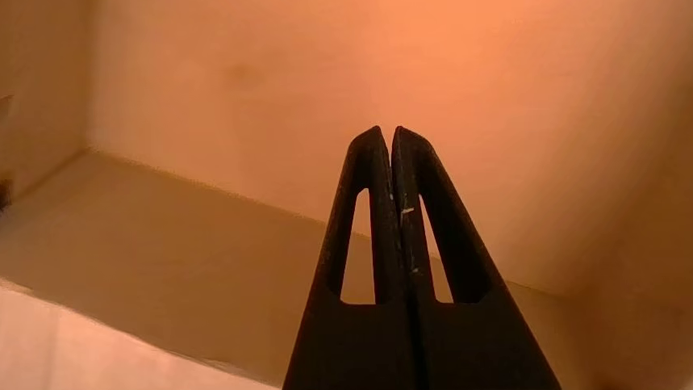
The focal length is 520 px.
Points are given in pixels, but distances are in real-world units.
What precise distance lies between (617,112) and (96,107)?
31.1 cm

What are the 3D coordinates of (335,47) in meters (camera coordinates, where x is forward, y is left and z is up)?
(0.293, 0.007, 0.085)

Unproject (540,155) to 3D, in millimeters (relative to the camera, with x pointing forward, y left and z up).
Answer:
(301, -113, 23)

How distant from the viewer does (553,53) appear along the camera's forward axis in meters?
0.274

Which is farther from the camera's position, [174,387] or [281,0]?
[174,387]

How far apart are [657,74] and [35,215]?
339mm

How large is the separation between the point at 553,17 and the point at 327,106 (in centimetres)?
13.4

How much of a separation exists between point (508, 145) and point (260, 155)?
0.154 m

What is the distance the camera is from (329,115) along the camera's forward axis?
12.40 inches

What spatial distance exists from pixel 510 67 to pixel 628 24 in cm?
6.2

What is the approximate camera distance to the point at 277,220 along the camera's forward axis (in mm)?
343

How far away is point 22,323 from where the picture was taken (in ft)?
1.473

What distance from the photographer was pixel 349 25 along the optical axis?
285 millimetres

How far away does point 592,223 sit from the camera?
31.3 cm

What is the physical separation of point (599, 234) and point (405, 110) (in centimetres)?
13.8

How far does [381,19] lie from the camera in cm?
28.1

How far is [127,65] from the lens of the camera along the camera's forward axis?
1.019 ft

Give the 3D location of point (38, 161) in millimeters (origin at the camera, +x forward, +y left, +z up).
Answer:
(285, 170, 18)

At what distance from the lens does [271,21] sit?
290 mm

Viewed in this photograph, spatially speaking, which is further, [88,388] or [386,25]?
[88,388]

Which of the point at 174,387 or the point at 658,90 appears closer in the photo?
the point at 658,90
